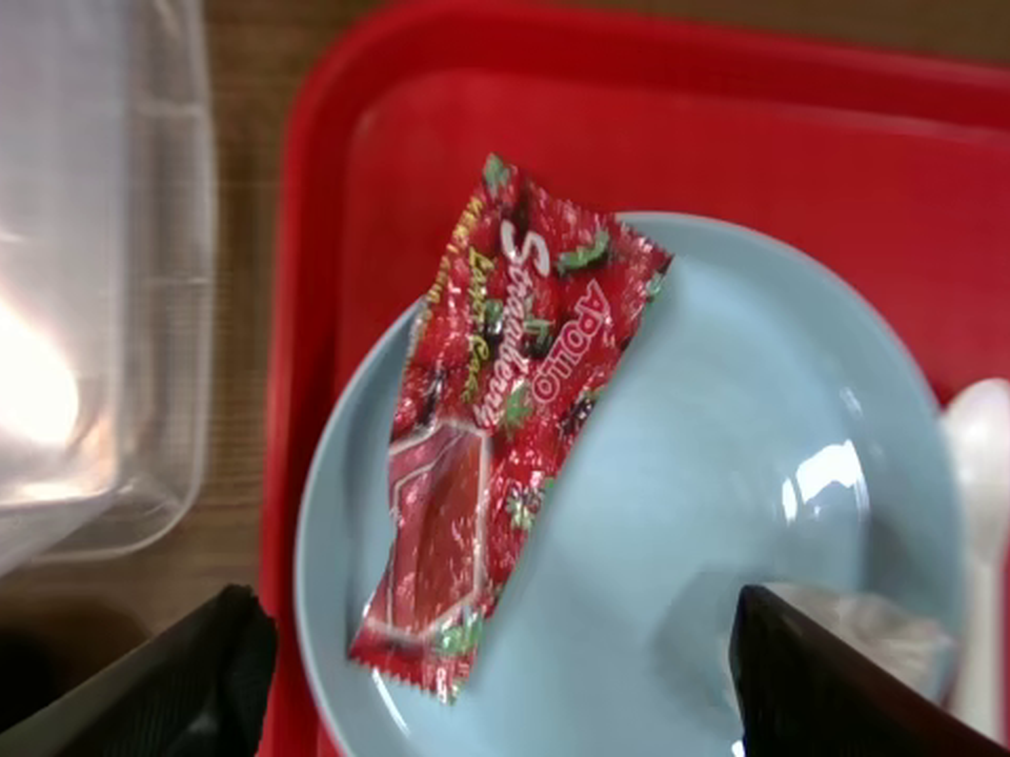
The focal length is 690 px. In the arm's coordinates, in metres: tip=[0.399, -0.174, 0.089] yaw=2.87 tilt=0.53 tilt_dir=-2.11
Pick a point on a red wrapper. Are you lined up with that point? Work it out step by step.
Red wrapper: pixel (548, 282)
Spot straight below the gripper: (450, 527)
Error right in the image: about 0.022 m
Error up in the image: about 0.062 m
Image right, in the arm's axes = (cos(yaw), sin(yaw)) = (cos(2.87), sin(2.87)) = (-0.963, 0.268)
Image up, in the arm's axes = (-sin(yaw), cos(yaw)) = (-0.268, -0.963)
Move = error right * image right + error up * image up = 0.022 * (-0.963, 0.268) + 0.062 * (-0.268, -0.963) = (-0.038, -0.054) m
Goal = tip + move = (0.399, -0.174) + (-0.038, -0.054) = (0.361, -0.228) m
Length of the move = sqrt((-0.038)^2 + (-0.054)^2) = 0.066 m
Lined up (within 0.02 m)? 0.066 >= 0.02, so no
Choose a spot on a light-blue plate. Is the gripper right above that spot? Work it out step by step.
Light-blue plate: pixel (758, 472)
Spot straight below the gripper: (450, 527)
Error right in the image: about 0.092 m
Error up in the image: about 0.012 m
Image right, in the arm's axes = (cos(yaw), sin(yaw)) = (cos(2.87), sin(2.87)) = (-0.963, 0.268)
Image up, in the arm's axes = (-sin(yaw), cos(yaw)) = (-0.268, -0.963)
Move = error right * image right + error up * image up = 0.092 * (-0.963, 0.268) + 0.012 * (-0.268, -0.963) = (-0.092, 0.013) m
Goal = tip + move = (0.399, -0.174) + (-0.092, 0.013) = (0.307, -0.161) m
Length of the move = sqrt((-0.092)^2 + 0.013^2) = 0.093 m
Lined up (within 0.02 m)? 0.093 >= 0.02, so no
